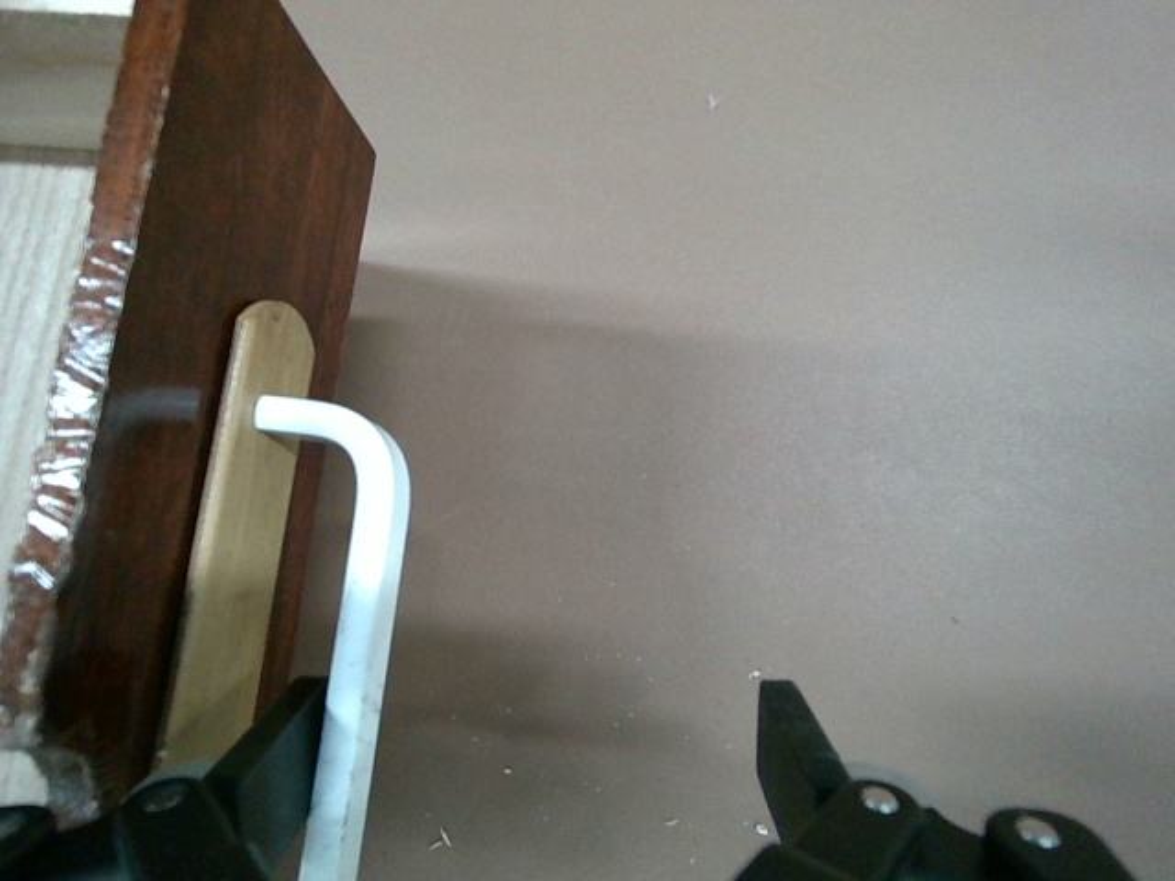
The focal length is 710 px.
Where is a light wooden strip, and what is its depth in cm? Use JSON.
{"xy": [250, 467], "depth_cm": 15.4}
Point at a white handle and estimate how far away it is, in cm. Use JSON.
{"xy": [336, 821], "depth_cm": 13.6}
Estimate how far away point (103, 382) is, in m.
0.12
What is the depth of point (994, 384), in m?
0.28
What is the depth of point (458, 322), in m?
0.30
